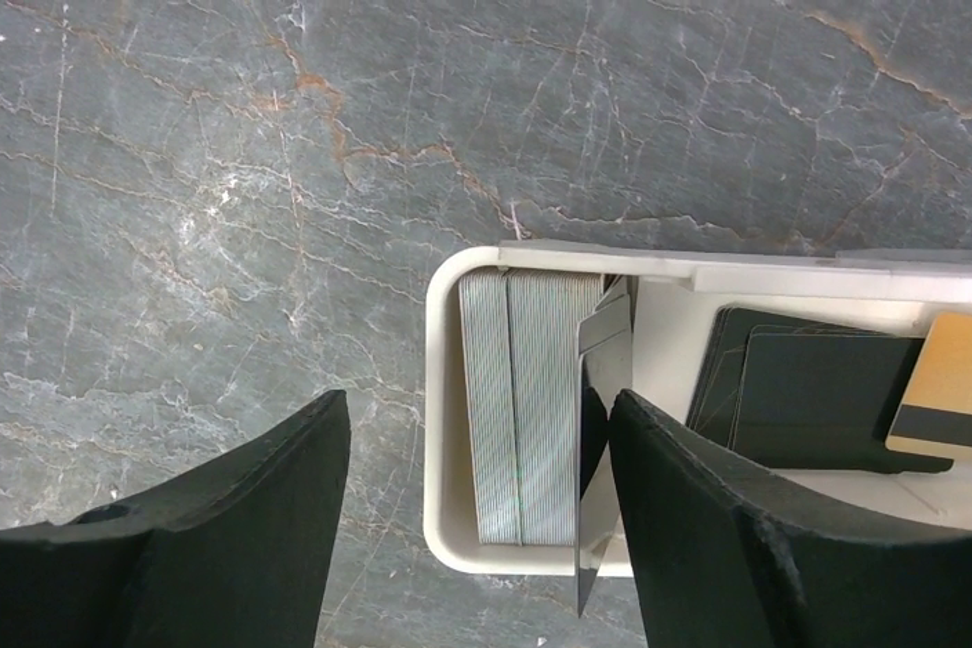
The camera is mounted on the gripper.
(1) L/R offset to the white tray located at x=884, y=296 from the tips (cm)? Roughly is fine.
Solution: 11 cm right
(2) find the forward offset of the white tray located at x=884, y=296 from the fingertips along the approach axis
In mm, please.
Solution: approx. 26 mm
